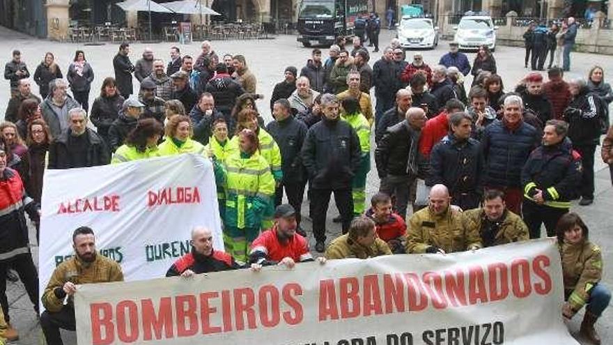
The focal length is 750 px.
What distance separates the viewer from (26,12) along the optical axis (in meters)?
43.0

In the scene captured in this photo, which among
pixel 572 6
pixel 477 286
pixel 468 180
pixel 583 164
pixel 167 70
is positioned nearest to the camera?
pixel 477 286

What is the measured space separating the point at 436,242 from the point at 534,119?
2.75 metres

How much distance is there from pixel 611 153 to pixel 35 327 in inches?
255

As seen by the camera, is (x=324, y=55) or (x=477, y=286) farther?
(x=324, y=55)

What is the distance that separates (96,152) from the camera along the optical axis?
26.6 feet

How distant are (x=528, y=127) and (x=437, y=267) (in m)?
2.36

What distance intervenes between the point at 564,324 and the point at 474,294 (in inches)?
36.8

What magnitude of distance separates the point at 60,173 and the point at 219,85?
399 cm

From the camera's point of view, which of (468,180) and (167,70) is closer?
(468,180)

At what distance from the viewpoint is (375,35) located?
112 ft

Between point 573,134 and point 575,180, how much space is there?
3062 millimetres

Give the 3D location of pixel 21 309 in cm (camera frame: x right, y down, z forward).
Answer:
(-268, 129, 707)

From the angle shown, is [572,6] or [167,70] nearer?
[167,70]

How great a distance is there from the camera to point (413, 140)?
8.34 meters

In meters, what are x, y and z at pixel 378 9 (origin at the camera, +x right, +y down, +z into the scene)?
(5.20, -11.77, 54.09)

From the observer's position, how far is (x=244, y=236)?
24.8 feet

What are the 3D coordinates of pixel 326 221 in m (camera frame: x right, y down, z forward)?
(0.25, 0.63, 9.56)

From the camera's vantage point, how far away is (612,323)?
6754 millimetres

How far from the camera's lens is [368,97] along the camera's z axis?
1077 centimetres

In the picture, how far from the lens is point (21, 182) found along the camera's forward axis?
271 inches

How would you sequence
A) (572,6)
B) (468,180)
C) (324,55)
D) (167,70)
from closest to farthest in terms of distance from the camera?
(468,180) < (167,70) < (324,55) < (572,6)

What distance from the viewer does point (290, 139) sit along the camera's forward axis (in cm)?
851
